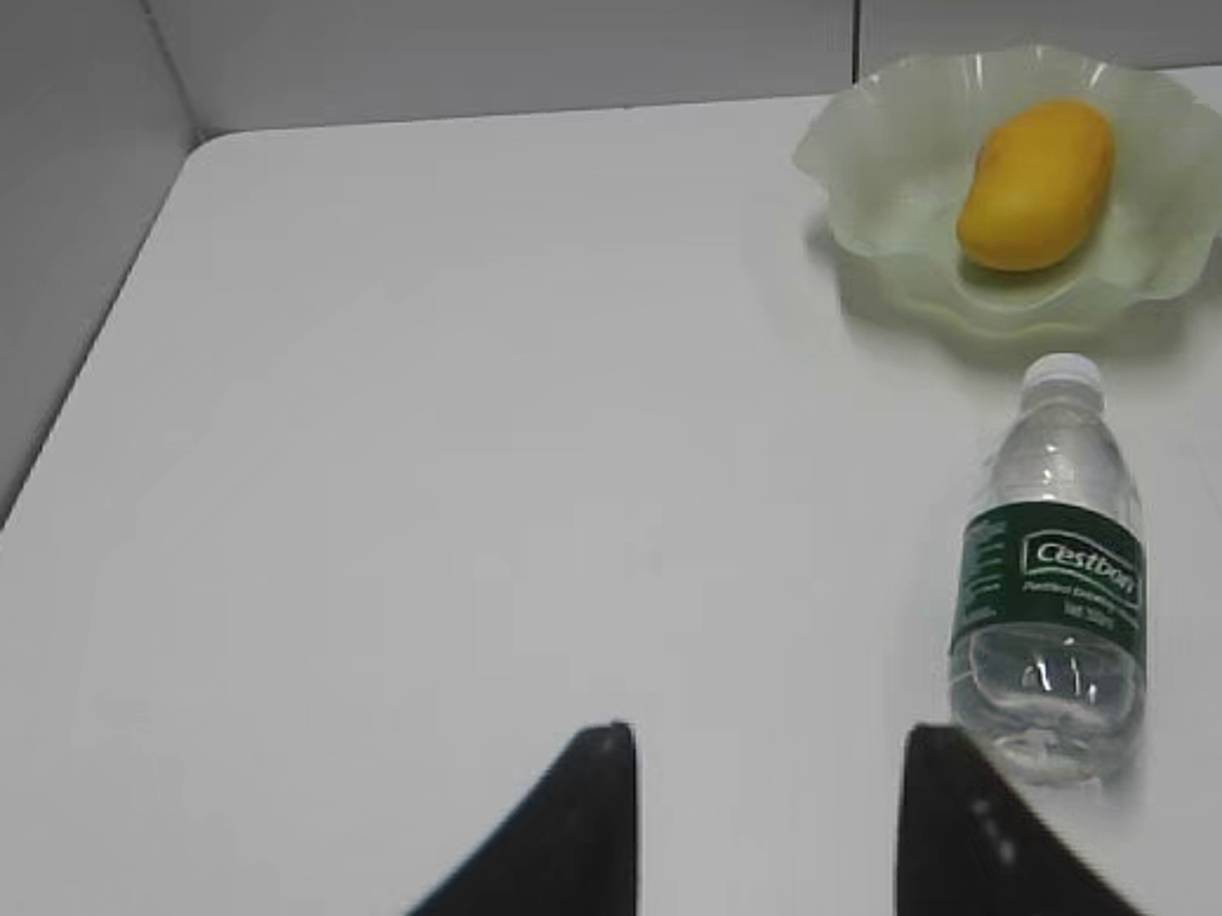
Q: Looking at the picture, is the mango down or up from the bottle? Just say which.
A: up
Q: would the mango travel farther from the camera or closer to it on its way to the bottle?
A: closer
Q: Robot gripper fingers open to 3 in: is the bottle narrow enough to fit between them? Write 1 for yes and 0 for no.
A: 1
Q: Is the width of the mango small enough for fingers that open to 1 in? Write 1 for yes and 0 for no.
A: 0
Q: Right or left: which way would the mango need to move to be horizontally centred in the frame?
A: left
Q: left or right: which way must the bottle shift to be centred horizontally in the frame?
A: left
